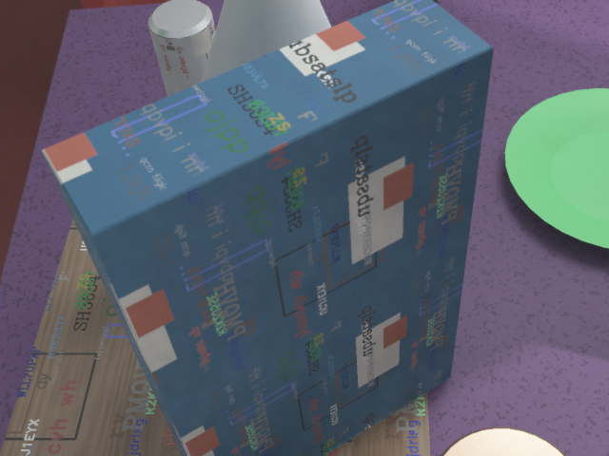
The box at (292, 231) appears at a camera distance of 14.2 inches.
The range from the camera to the spot at (508, 21) is 33.2 inches.
The estimated depth of the spot at (526, 80) from the camera is 30.8 inches.
For the spot at (337, 374) versus the spot at (276, 280), closer to the camera is the spot at (276, 280).
Between the spot at (322, 335) and the spot at (28, 411), the more distant from the lens is the spot at (28, 411).
The depth of the spot at (2, 311) is 25.6 inches.
